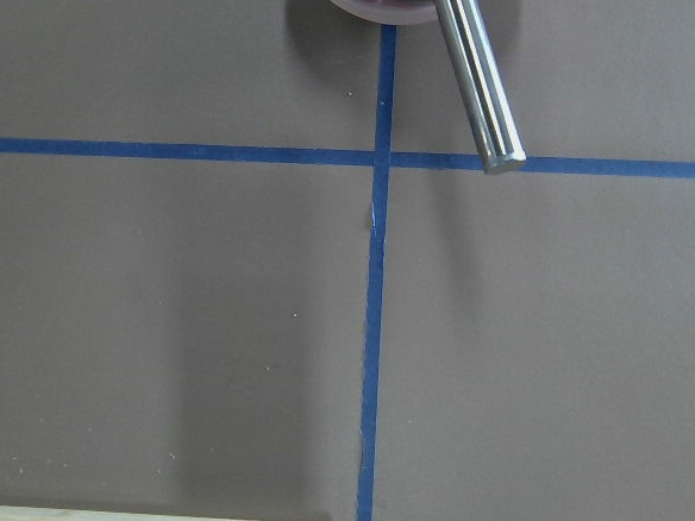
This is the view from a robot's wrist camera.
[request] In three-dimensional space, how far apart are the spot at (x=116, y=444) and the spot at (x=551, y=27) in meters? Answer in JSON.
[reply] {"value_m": 0.394}
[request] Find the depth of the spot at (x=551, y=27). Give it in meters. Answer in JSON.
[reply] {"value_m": 0.348}
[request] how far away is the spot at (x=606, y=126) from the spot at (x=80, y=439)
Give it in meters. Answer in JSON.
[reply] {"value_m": 0.401}
